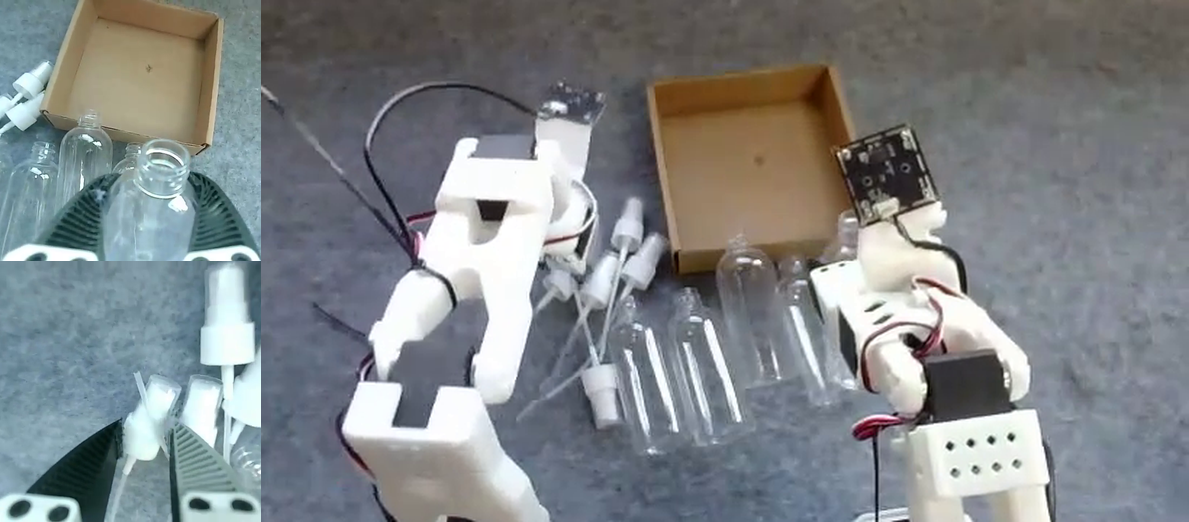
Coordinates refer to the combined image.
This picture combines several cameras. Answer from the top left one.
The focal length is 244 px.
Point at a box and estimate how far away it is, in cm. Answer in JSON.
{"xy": [145, 76], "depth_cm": 28.0}
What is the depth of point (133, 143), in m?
0.244
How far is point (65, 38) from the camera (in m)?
0.236
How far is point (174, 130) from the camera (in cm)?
26.2
